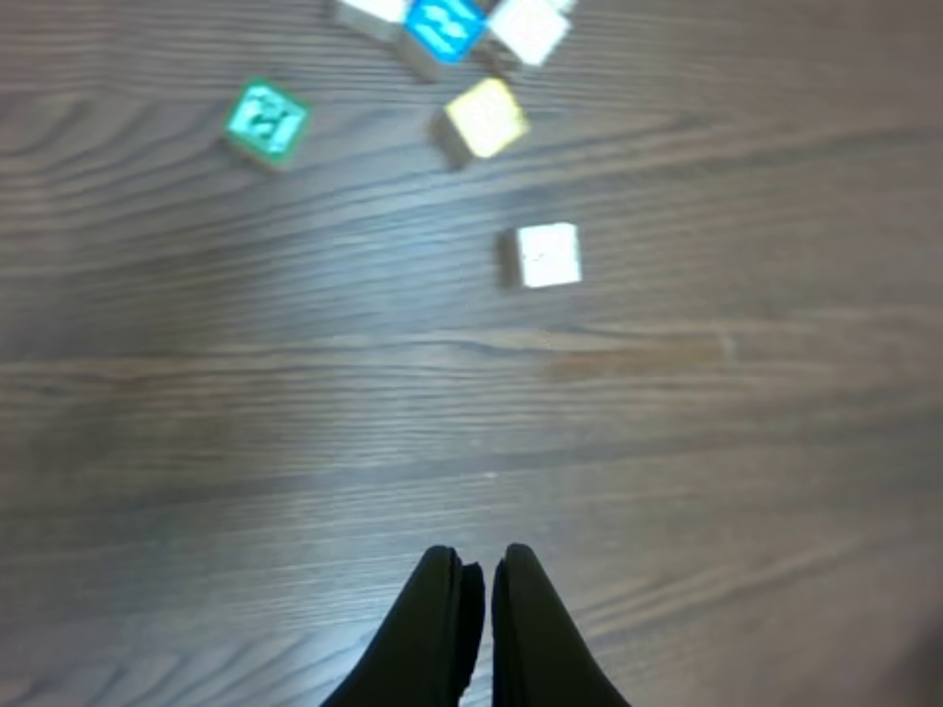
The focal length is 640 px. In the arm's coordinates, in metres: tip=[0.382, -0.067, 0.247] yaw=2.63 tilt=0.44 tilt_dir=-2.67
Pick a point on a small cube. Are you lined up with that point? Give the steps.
Small cube: at (549, 262)
Going straight down, the gripper lands at: (338, 373)
Gap right in the picture ≈ 0.106 m
Gap up in the picture ≈ 0.059 m
Picture right, in the arm's axes = (cos(yaw), sin(yaw)) = (cos(2.63), sin(2.63)) = (-0.872, 0.490)
Picture up, in the arm's axes = (-sin(yaw), cos(yaw)) = (-0.490, -0.872)
Move = gap right * picture right + gap up * picture up = 0.106 * (-0.872, 0.490) + 0.059 * (-0.490, -0.872) = (-0.121, 0.000) m
New position = tip + move = (0.382, -0.067) + (-0.121, 0.000) = (0.261, -0.067) m
Distance to move = sqrt((-0.121)^2 + 0.000^2) = 0.121 m
Lined up (within 0.02 m)? 0.121 >= 0.02, so no
